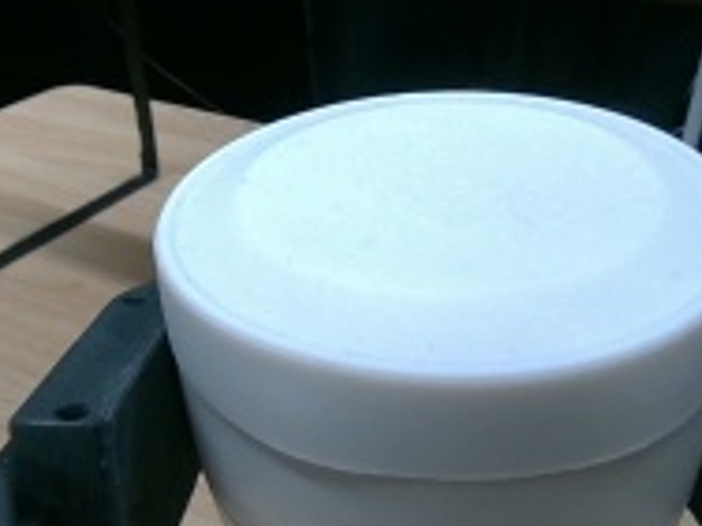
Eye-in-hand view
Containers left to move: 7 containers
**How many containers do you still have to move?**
I still have 7 containers left to move.

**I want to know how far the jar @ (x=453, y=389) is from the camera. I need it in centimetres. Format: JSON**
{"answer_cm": 5.9}

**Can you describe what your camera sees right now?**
A round, lidded container fills much of the view, with a dark block-like part pressed close to its left side. Behind it is a light wood-grain surface with a thin dark frame or rod standing on it, and the background beyond is very dark.

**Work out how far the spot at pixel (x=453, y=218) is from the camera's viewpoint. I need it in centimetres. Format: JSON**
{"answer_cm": 7.7}

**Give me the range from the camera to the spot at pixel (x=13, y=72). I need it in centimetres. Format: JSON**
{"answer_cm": 148.6}

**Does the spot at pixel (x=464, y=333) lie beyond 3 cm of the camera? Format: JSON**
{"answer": true}

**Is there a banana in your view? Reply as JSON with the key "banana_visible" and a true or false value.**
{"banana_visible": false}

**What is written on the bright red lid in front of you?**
The lid is white rather than red, and I can't see any writing on it.

